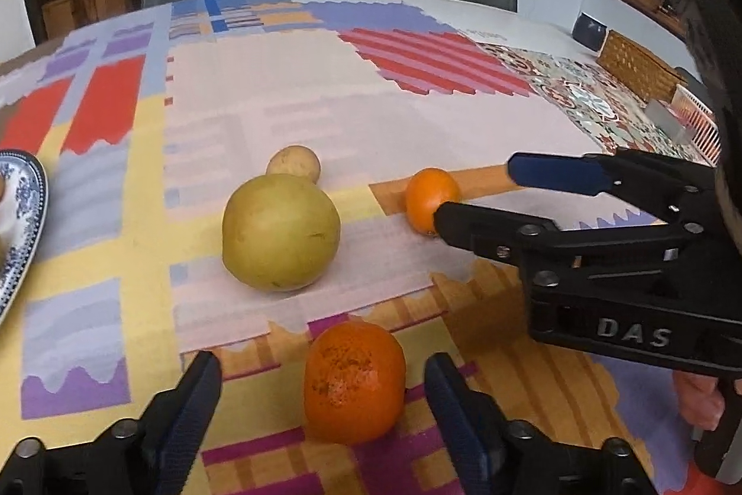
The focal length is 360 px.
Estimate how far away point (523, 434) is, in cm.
6.9
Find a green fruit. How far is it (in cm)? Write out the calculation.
Pixel: (278, 223)
Edges: (222, 232), (339, 232)
Span in pixels = 339 - 222 = 117 px
Physical span ≈ 4.6 cm
Depth = focal length × physical span / span in pixels = 360 × 4.6 / 117 = 14.2 cm
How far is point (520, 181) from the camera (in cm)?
17.3
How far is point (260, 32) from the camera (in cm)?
35.4
